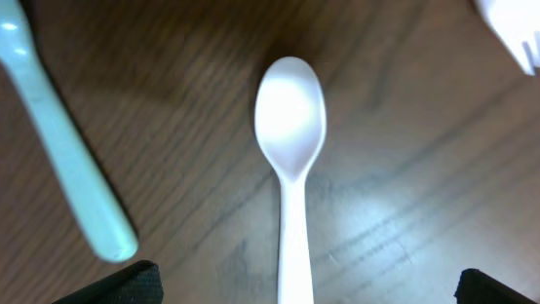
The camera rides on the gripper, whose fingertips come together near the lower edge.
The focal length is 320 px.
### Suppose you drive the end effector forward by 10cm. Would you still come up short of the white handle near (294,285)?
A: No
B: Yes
A

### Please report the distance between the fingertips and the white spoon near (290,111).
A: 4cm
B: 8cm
B

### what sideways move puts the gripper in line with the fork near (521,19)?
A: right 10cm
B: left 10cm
A

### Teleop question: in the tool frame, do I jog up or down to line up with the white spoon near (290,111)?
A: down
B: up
B

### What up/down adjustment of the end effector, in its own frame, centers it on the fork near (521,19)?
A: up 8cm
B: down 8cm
A

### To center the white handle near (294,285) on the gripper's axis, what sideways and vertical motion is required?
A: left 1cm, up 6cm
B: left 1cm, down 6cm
B

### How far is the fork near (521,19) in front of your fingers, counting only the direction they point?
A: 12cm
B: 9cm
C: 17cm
B

